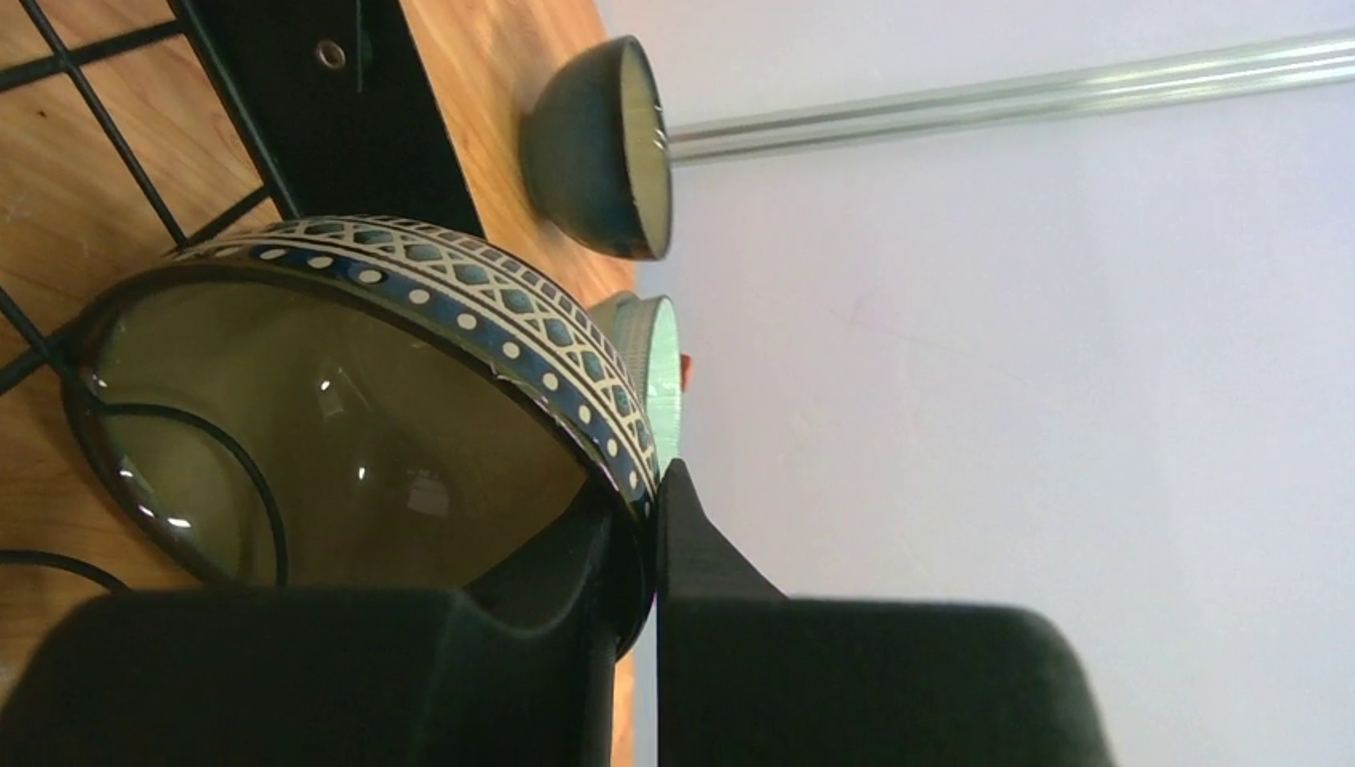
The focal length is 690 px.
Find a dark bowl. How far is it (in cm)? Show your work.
Position in the image: (595, 139)
Endpoints: (577, 56), (610, 254)
Apparent size = sqrt((610 - 577)**2 + (254 - 56)**2) = 201 px
True size ~ 10.4 cm
Depth = focal length * true size / apparent size = 690 * 10.4 / 201 = 35.7 cm
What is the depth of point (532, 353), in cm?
10.7
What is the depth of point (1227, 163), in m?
0.593
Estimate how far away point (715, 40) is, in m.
0.595
